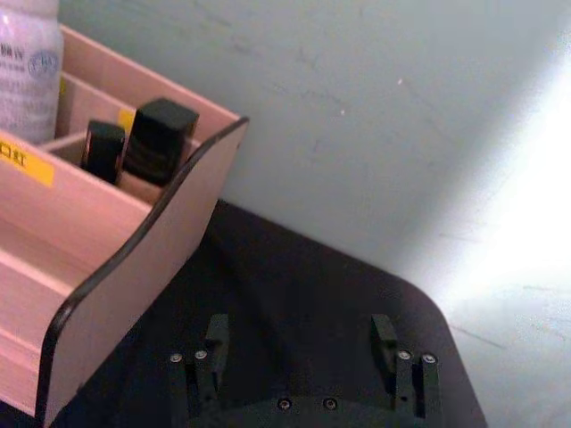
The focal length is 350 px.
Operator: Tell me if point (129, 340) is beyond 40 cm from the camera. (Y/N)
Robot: N.
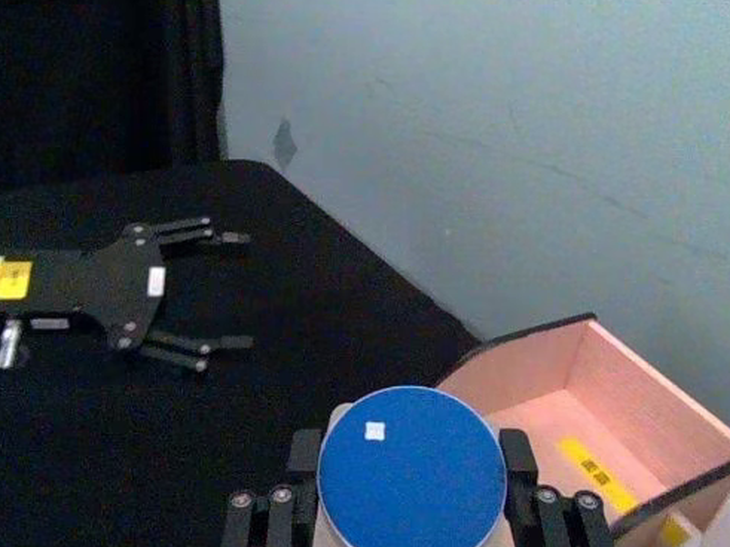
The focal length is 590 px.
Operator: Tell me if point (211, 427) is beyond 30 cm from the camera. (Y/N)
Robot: Y.
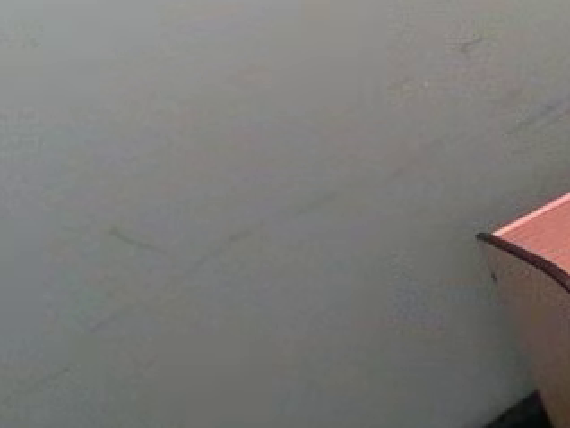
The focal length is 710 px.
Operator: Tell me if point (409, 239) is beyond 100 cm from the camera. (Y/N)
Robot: N.
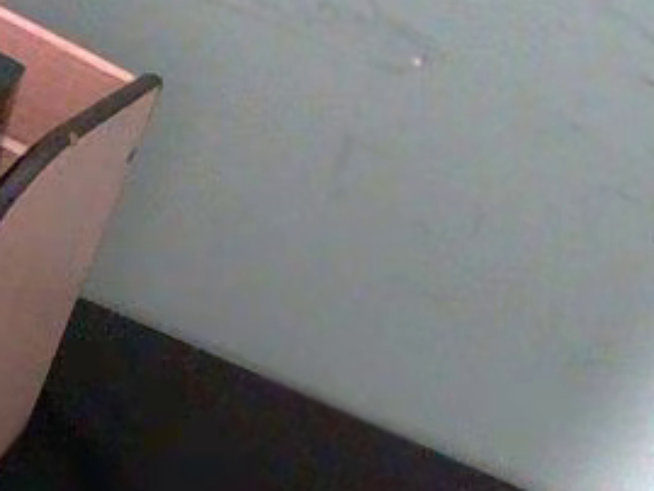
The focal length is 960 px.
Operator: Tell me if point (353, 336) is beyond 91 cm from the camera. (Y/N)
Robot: N.
